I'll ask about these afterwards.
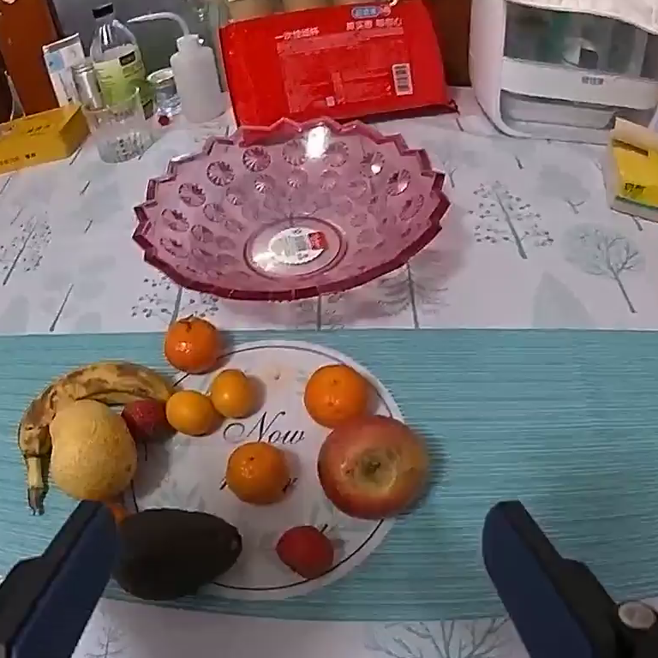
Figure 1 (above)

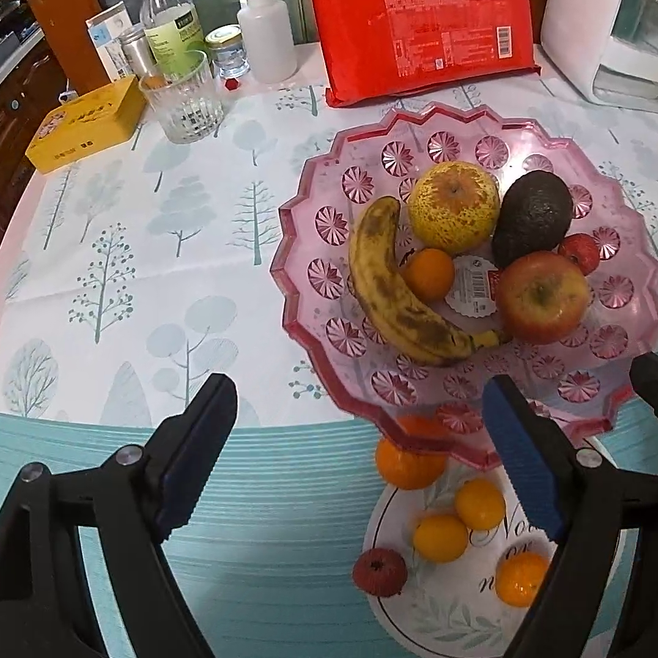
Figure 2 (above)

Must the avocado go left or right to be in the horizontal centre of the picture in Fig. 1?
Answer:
Right
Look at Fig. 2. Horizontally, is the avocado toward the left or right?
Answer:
Right
